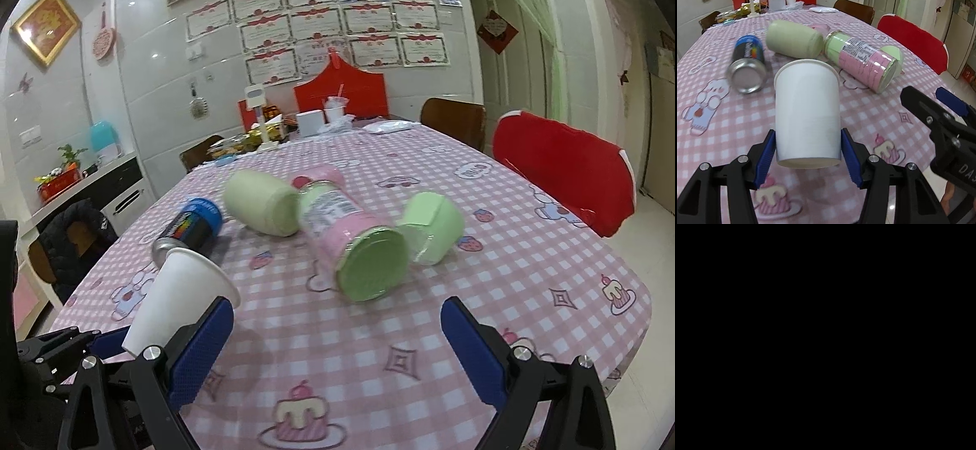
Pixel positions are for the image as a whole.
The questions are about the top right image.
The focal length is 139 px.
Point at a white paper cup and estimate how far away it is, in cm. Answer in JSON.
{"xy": [807, 110], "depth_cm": 10.3}
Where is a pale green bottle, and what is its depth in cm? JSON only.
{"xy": [794, 39], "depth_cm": 24.7}
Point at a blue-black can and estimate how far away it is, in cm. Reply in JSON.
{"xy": [749, 63], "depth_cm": 17.5}
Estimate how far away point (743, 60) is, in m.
0.17
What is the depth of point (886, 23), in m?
0.61
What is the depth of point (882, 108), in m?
0.20
